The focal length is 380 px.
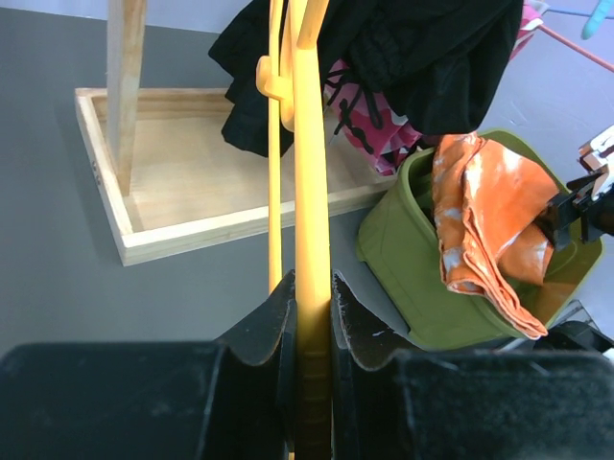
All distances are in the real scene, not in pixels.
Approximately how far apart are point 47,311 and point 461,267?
0.429 meters

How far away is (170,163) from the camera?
53.2cm

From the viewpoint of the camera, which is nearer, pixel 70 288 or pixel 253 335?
pixel 253 335

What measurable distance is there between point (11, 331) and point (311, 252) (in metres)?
0.405

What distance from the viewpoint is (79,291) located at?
1.336 ft

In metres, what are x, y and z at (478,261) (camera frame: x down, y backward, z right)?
(0.030, -0.369, 0.164)

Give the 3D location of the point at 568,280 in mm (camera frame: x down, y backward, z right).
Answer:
(78, -583, 403)

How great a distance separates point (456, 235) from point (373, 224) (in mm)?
165

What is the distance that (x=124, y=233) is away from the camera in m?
0.408

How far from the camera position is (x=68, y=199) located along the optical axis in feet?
1.479

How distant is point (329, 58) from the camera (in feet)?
1.180

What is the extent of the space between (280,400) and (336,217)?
1.809ft

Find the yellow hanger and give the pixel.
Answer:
(312, 172)

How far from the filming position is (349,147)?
0.716m

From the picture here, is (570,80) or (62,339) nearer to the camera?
(62,339)

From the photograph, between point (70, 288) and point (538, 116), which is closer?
point (70, 288)

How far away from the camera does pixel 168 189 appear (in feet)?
1.677

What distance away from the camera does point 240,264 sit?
1.652 ft
